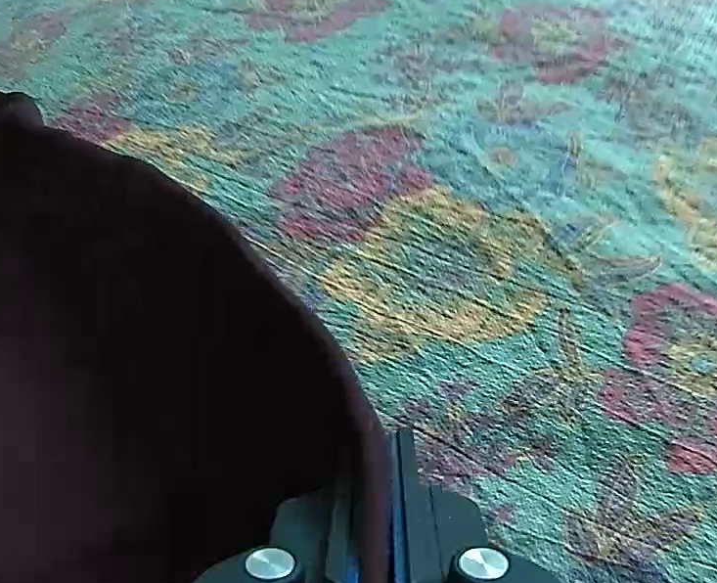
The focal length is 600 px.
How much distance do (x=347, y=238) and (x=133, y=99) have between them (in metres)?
0.142

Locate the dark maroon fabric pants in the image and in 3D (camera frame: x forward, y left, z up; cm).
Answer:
[7,369], at (18.5, 12.3, -2.7)

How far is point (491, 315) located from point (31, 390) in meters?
0.166

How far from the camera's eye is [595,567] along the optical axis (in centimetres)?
16.9

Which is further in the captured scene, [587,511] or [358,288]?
[358,288]

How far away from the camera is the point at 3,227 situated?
201 mm

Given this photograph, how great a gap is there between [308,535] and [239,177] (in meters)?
0.189

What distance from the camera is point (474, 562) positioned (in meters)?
0.078

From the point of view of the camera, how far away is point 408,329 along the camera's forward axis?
0.705 feet

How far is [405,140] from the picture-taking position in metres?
0.260

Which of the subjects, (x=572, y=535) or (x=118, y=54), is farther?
(x=118, y=54)

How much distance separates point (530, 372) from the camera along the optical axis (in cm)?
20.4

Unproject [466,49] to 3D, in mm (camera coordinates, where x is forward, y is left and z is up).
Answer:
(294, -55, 127)

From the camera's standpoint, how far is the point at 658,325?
212 millimetres

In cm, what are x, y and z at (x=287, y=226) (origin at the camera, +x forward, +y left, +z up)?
(23.8, 2.8, 2.6)

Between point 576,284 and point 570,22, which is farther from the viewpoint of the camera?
point 570,22

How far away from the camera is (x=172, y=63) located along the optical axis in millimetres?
294

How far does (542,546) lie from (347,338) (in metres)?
0.098
